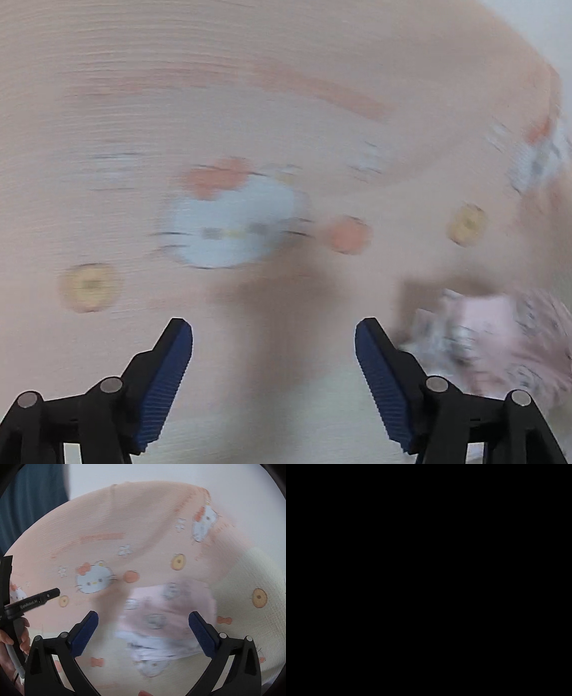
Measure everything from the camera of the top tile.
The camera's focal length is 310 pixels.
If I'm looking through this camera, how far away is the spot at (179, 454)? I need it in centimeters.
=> 23.3 cm.
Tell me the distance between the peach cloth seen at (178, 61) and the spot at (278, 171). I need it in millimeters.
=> 171 mm.
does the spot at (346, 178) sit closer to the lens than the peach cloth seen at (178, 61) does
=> No.
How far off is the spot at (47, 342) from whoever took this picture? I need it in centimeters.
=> 26.2 cm.
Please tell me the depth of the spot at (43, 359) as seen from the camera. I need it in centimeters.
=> 24.9 cm.
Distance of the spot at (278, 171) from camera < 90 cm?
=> Yes.
